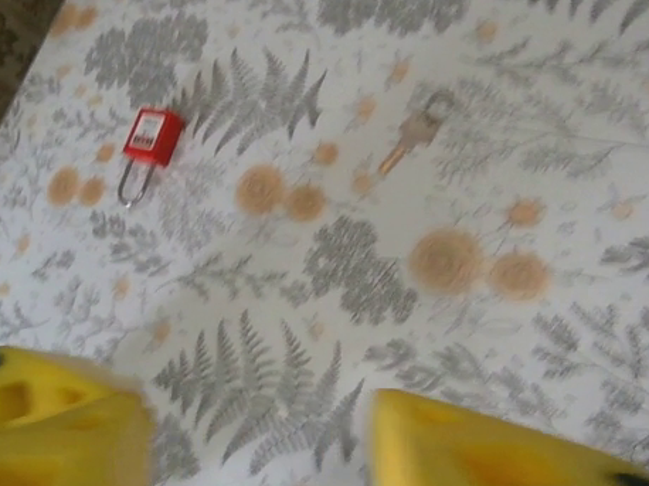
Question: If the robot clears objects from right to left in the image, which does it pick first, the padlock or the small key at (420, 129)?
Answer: the small key

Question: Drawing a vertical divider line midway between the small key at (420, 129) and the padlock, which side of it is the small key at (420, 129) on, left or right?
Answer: right

